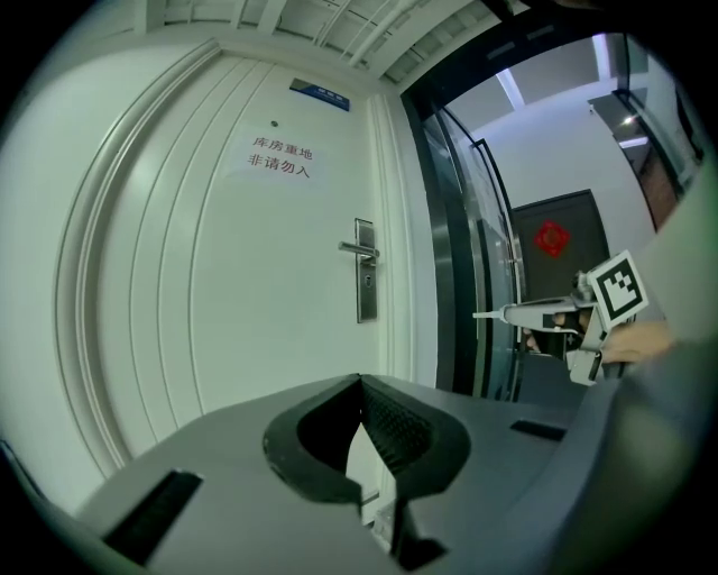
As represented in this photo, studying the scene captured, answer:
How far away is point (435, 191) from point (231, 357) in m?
1.01

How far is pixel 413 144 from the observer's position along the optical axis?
817mm

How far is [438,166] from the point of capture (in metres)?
0.74

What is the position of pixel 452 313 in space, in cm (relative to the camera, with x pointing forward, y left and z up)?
(65.4, -38.1, -10.8)

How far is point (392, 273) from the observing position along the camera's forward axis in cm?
56.6

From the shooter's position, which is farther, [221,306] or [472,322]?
[472,322]

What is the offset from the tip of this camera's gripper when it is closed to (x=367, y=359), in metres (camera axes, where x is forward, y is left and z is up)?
(0.401, -0.011, -0.174)

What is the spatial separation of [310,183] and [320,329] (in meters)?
0.44

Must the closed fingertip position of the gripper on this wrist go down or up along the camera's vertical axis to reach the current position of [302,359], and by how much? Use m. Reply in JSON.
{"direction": "down", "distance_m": 0.132}

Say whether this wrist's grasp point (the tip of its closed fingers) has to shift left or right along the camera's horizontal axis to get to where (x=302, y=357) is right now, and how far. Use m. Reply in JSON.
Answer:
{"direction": "left", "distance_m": 0.160}

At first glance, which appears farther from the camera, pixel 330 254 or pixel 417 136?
pixel 417 136

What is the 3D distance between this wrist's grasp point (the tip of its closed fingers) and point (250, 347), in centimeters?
36.1

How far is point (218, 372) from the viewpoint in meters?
0.29

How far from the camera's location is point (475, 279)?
0.68 m

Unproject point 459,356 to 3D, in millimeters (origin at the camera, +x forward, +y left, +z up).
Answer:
(626, -412, -289)

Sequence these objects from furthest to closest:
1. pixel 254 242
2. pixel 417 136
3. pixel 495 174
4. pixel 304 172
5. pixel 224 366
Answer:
pixel 495 174, pixel 417 136, pixel 304 172, pixel 254 242, pixel 224 366

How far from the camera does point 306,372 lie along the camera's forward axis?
404 mm

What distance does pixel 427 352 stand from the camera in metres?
0.64

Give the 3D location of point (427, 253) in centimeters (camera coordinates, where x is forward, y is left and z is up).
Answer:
(70.9, -29.3, 15.3)

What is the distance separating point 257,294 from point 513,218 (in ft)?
5.72

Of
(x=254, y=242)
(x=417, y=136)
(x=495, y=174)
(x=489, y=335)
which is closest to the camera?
(x=254, y=242)

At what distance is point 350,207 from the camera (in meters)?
0.54

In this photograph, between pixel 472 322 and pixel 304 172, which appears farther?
pixel 472 322

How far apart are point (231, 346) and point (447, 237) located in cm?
84.9

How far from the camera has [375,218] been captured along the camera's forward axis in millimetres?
597

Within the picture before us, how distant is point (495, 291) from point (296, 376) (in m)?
0.94

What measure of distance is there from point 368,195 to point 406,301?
1.367 feet
